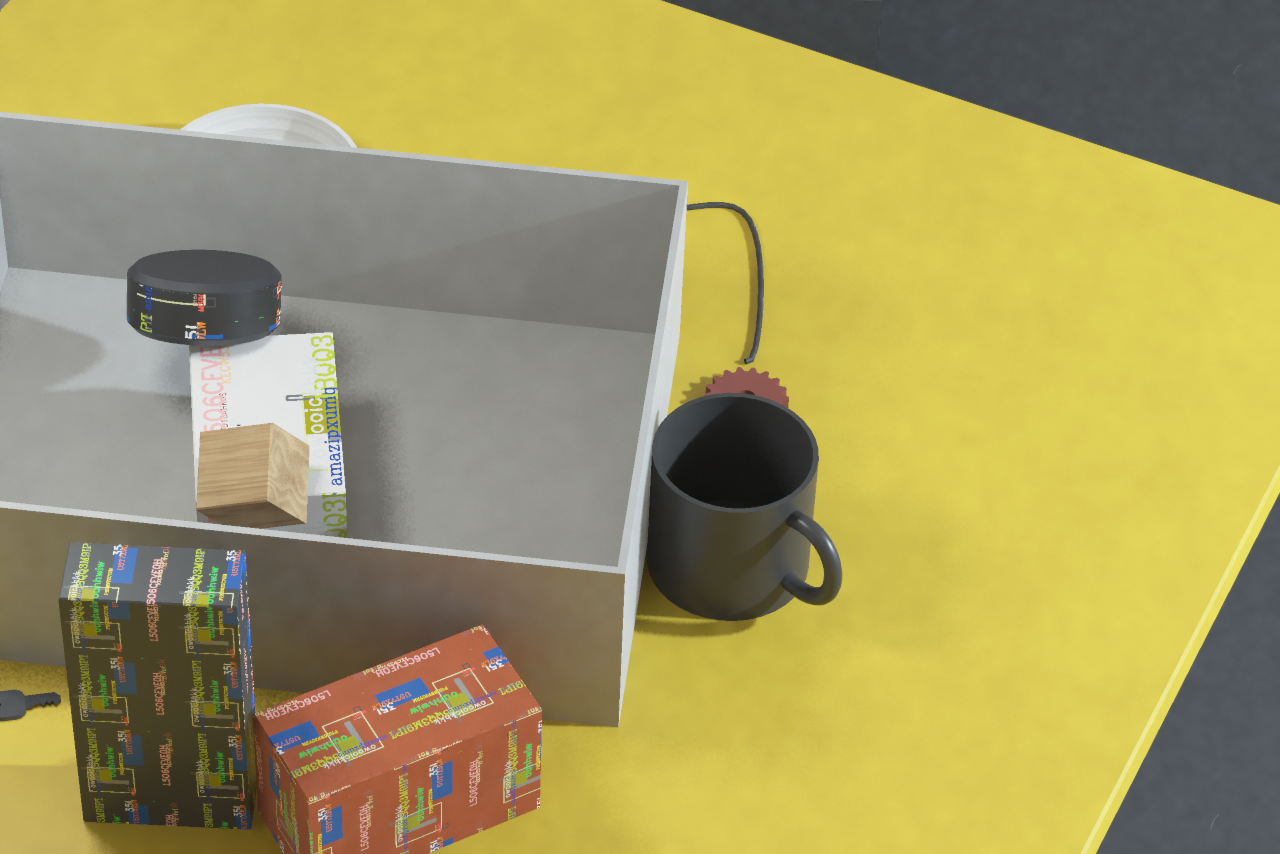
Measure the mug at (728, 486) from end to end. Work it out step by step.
Actual span ≈ 12.2 cm
Edge pixels: (711, 395), (754, 617)
Apparent span = √((754 - 711)² + (617 - 395)²) = 226 px
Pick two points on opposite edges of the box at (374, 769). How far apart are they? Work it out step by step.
Actual span ≈ 15.7 cm
Edge pixels: (260, 814), (539, 706)
Apparent span = √((539 - 260)² + (814 - 706)²) = 299 px
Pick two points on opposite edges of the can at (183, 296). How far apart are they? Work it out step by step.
Actual span ≈ 8.4 cm
Edge pixels: (127, 295), (280, 299)
Apparent span = √((280 - 127)² + (299 - 295)²) = 153 px
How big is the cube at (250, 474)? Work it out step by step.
Actual span ≈ 5.8 cm
Edge pixels: (198, 473), (307, 477)
Apparent span = √((307 - 198)² + (477 - 473)²) = 109 px
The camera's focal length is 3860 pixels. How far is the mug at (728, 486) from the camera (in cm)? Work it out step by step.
Depth = focal length × actual span / apparent span = 3860 × 12.2 / 226 = 208.4 cm
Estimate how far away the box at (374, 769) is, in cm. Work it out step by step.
Depth = focal length × actual span / apparent span = 3860 × 15.7 / 299 = 202.7 cm
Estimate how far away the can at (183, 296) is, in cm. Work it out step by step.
Depth = focal length × actual span / apparent span = 3860 × 8.4 / 153 = 211.9 cm
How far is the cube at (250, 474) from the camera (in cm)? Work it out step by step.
Depth = focal length × actual span / apparent span = 3860 × 5.8 / 109 = 205.4 cm
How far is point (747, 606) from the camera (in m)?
2.081
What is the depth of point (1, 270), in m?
2.244
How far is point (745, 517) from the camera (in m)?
2.030
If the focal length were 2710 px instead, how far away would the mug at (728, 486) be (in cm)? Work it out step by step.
Depth = focal length × actual span / apparent span = 2710 × 12.2 / 226 = 146.3 cm
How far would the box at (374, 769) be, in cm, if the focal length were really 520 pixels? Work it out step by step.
Depth = focal length × actual span / apparent span = 520 × 15.7 / 299 = 27.3 cm
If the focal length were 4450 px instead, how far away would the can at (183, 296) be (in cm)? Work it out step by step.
Depth = focal length × actual span / apparent span = 4450 × 8.4 / 153 = 244.3 cm
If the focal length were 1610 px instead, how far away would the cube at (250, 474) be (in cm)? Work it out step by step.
Depth = focal length × actual span / apparent span = 1610 × 5.8 / 109 = 85.7 cm
